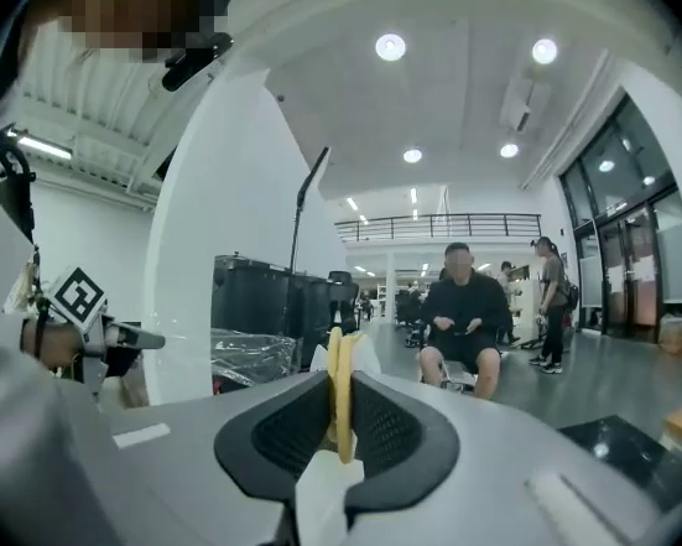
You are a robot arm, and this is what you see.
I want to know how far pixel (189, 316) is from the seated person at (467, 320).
1.50 meters

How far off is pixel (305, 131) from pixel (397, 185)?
3.77 meters

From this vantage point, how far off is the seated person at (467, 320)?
1.07 meters

